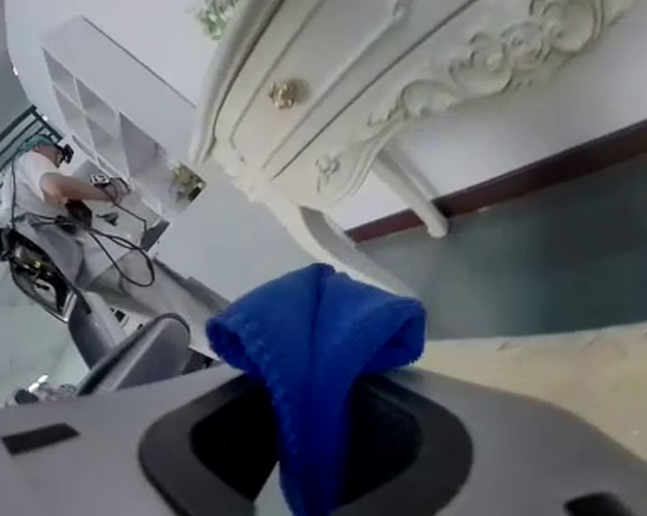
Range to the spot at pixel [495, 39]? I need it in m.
0.134 m
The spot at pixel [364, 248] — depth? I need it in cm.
122.3 cm
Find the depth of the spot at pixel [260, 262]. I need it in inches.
39.9 in
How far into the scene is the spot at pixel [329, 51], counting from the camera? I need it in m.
0.196 m
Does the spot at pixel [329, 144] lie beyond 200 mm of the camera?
yes
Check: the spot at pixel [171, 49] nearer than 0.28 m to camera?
no
